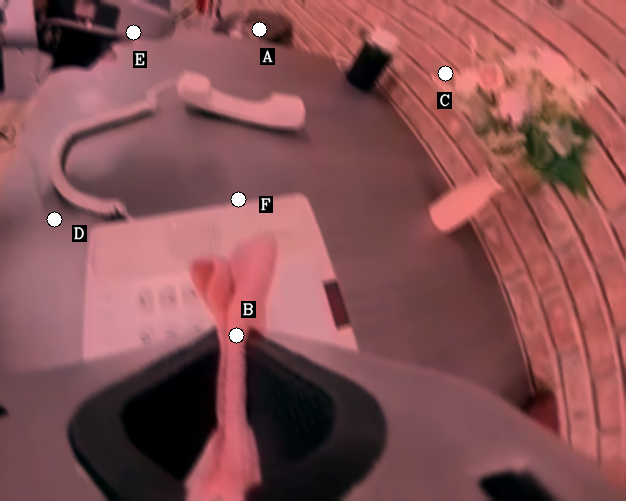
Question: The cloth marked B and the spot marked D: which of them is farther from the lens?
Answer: spot marked D

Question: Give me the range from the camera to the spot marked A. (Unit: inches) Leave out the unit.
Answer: 40.7

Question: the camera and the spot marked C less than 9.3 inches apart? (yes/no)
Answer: no

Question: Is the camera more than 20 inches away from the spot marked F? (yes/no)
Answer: no

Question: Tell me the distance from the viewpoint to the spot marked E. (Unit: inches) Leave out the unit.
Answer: 4.4

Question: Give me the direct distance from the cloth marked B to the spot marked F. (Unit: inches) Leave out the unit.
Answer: 8.5

